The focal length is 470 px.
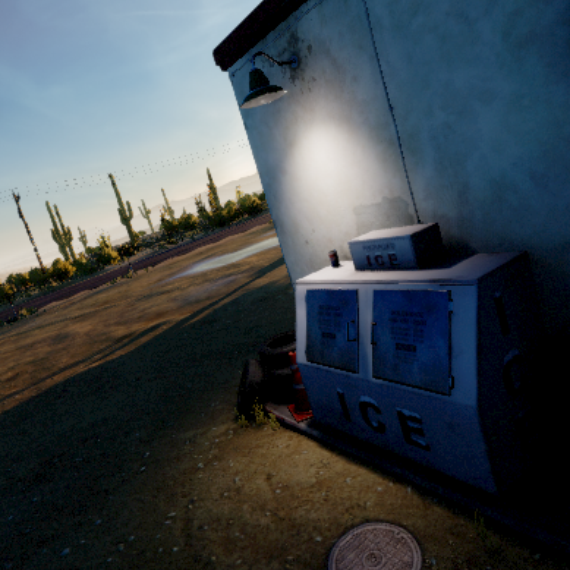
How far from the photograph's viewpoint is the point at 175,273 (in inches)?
889

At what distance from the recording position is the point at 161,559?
3.96 m

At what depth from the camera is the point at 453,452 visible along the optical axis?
3582 mm

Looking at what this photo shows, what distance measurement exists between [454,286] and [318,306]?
1461mm

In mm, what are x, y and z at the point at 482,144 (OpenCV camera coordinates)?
(1412, -1023, 3557)

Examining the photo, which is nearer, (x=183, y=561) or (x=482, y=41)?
(x=482, y=41)

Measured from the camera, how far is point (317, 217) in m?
5.28

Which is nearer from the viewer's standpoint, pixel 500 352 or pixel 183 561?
pixel 500 352

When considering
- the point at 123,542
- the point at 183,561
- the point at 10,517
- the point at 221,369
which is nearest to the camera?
the point at 183,561

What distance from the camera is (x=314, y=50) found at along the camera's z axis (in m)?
4.45

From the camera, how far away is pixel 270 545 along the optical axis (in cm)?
375

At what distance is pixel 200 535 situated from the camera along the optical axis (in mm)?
4071

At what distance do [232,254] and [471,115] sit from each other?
65.4ft

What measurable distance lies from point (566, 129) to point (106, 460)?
6.05 m

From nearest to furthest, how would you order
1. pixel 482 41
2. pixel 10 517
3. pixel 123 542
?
pixel 482 41, pixel 123 542, pixel 10 517

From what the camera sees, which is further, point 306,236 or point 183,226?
point 183,226

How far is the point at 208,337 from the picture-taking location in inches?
405

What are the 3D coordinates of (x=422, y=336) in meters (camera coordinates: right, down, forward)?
(0.99, 0.37, 3.57)

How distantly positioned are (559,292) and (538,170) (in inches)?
34.3

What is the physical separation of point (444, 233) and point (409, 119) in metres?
0.99

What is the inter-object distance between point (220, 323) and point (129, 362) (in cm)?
231

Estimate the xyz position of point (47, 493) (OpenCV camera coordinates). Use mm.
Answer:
(-3017, 2635, 5694)

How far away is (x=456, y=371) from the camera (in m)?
3.39
